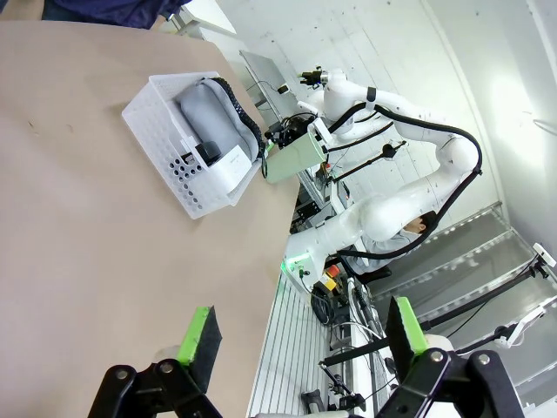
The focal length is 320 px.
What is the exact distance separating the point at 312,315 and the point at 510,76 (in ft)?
9.04

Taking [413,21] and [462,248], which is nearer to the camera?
[413,21]

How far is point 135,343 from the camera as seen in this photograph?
27.5 centimetres

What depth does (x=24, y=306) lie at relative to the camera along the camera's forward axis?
0.19 metres

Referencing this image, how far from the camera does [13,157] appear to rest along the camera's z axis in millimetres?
222

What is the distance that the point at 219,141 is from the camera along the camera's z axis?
0.58m

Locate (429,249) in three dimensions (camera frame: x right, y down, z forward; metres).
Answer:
(1.969, 0.466, 3.779)

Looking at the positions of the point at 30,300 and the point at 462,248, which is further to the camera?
the point at 462,248

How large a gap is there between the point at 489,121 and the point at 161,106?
3636 mm

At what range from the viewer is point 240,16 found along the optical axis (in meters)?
3.15

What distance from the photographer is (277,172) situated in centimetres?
84.9

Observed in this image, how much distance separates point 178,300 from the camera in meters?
0.36

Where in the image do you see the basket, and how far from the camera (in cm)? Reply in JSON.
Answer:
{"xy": [165, 131], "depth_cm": 39.5}

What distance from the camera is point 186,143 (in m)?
0.39

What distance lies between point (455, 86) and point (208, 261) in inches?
140.79

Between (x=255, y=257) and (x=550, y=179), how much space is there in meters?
3.11

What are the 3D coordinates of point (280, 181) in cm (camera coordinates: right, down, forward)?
(0.7, -9.5, 93.2)

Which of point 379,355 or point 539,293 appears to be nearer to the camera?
point 379,355
